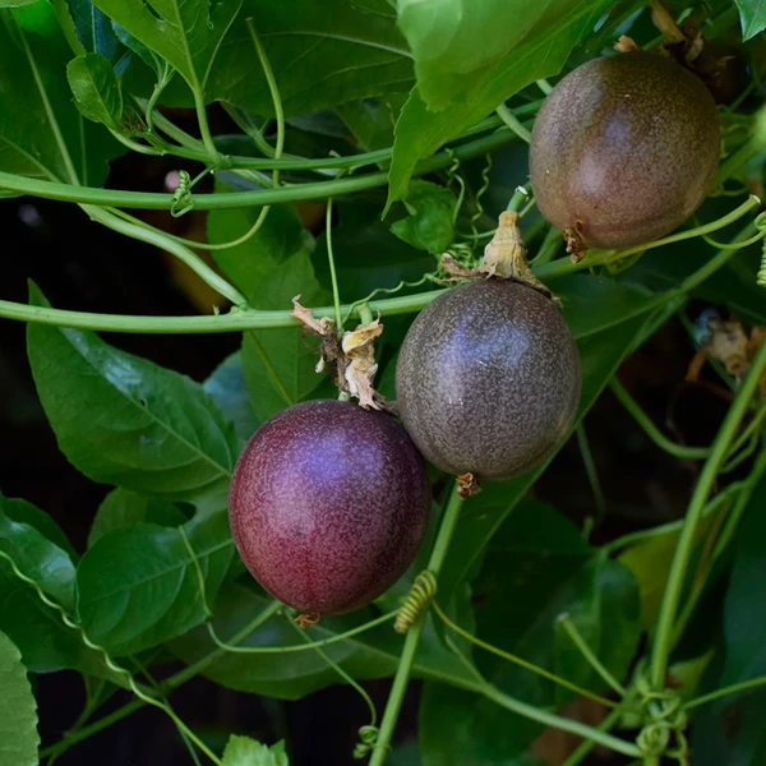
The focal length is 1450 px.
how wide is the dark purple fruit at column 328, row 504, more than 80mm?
no

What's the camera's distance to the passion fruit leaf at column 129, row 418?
about 38cm

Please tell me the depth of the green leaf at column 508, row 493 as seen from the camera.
about 39cm

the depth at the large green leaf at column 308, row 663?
about 42cm

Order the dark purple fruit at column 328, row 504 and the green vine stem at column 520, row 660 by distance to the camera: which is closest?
the dark purple fruit

